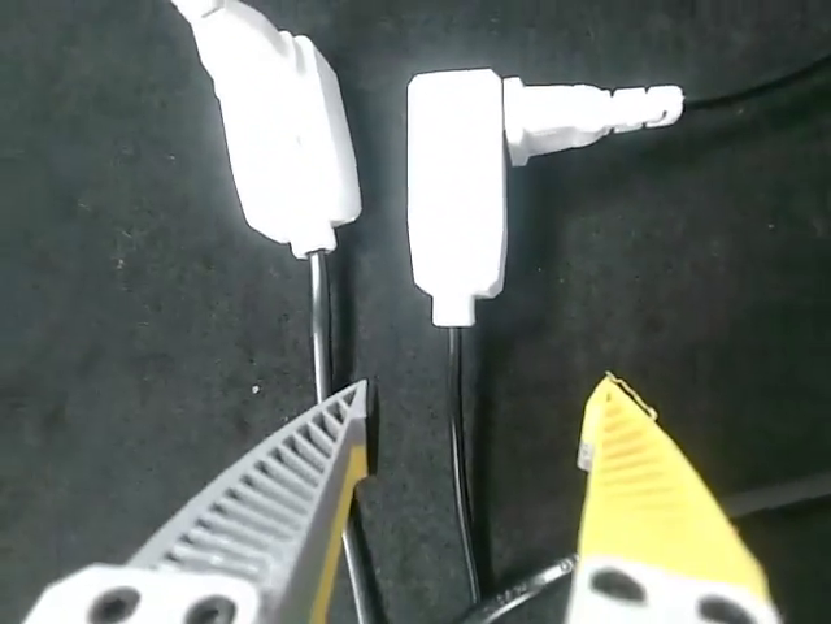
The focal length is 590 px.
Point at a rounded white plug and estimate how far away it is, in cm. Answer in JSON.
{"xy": [279, 125], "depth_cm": 13.8}
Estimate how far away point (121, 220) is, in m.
0.17
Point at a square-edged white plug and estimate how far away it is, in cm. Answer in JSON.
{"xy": [456, 182], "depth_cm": 12.1}
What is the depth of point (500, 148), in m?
0.12
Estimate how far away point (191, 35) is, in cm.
16.7
